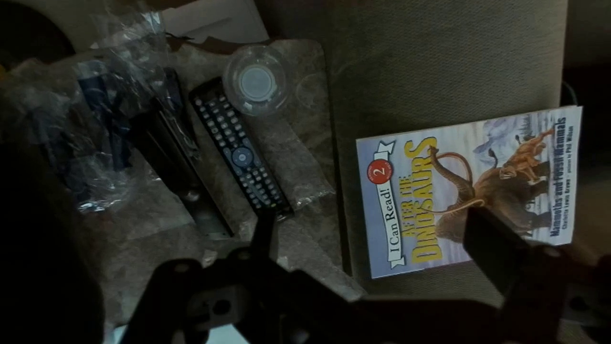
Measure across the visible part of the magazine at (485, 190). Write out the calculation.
True size ≈ 22.9 cm
Endpoints: (364, 209), (576, 176)
Size in the image = √((576 − 364)² + (209 − 176)²) = 215 px
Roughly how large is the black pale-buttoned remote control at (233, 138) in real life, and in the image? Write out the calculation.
True size ≈ 20.2 cm
Endpoints: (202, 84), (280, 219)
Size in the image = √((280 − 202)² + (219 − 84)²) = 156 px
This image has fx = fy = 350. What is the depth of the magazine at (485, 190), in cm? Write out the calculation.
Distance = focal length × true size ÷ size in the image = 350 × 22.9 ÷ 215 = 37.3 cm
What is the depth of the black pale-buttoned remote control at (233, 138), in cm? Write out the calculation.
Distance = focal length × true size ÷ size in the image = 350 × 20.2 ÷ 156 = 45.3 cm
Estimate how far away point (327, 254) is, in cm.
50.1
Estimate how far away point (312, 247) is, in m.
0.498
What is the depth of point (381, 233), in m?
0.362
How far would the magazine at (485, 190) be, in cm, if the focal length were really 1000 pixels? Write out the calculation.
Distance = focal length × true size ÷ size in the image = 1000 × 22.9 ÷ 215 = 106.5 cm
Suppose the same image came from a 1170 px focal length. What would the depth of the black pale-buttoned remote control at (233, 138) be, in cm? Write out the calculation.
Distance = focal length × true size ÷ size in the image = 1170 × 20.2 ÷ 156 = 151.5 cm
